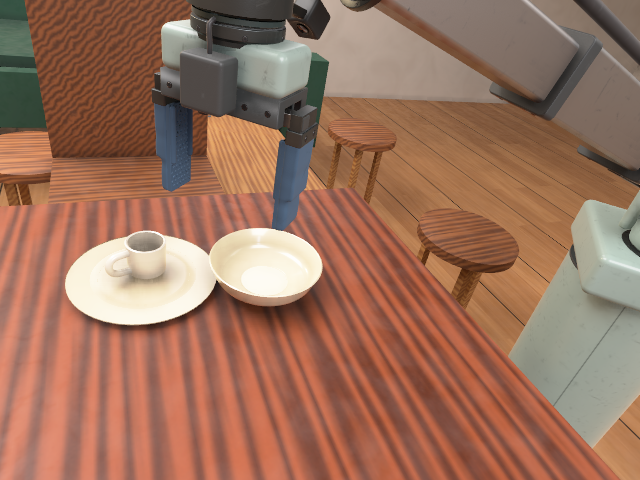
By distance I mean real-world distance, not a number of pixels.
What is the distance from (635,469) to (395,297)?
131.2 centimetres

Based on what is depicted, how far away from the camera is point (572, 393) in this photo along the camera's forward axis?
0.988 metres

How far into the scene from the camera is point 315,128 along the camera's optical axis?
0.333m

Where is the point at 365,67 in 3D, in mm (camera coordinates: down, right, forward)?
(-1663, 439, 4354)

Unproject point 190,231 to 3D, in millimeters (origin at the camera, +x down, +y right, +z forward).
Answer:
(-16, -240, 836)

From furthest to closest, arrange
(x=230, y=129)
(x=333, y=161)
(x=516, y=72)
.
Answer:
(x=333, y=161) → (x=230, y=129) → (x=516, y=72)

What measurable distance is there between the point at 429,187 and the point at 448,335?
95.23 inches

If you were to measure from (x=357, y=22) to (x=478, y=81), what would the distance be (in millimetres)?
1694

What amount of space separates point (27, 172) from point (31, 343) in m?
1.130

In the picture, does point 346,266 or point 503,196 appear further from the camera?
point 503,196

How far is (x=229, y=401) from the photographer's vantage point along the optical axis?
55.5 cm

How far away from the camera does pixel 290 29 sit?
152.56 inches

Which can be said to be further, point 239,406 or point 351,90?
point 351,90

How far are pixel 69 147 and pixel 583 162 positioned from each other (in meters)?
4.050

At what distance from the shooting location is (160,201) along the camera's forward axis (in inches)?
35.58

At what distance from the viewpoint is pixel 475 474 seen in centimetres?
52.9

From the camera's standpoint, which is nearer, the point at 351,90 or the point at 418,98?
the point at 351,90

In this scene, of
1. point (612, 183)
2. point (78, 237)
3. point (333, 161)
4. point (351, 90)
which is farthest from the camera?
point (351, 90)

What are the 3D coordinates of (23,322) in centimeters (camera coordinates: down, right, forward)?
(11.0, -39.6, 60.3)

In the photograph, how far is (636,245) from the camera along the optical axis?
84.7cm

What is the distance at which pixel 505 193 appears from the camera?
10.334 ft

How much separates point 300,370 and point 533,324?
2.293ft

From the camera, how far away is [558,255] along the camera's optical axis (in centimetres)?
255.3
